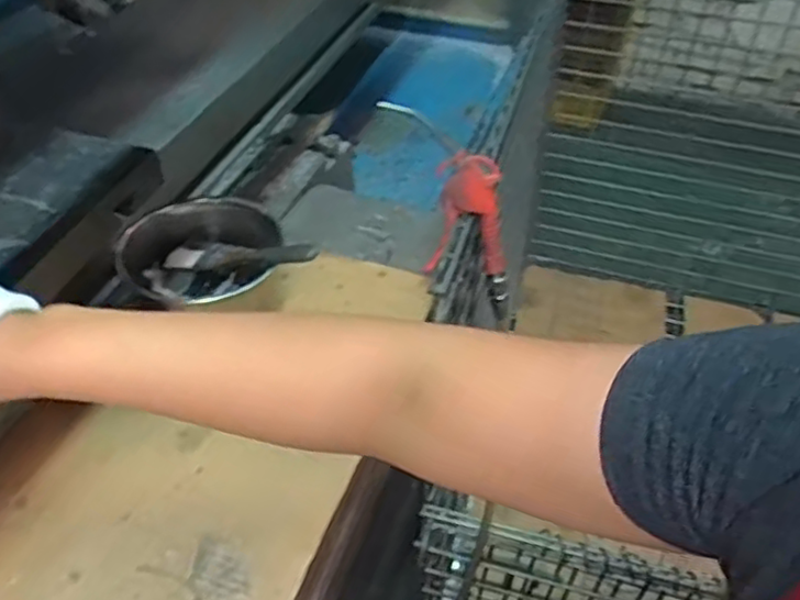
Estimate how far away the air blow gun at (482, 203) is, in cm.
75.4
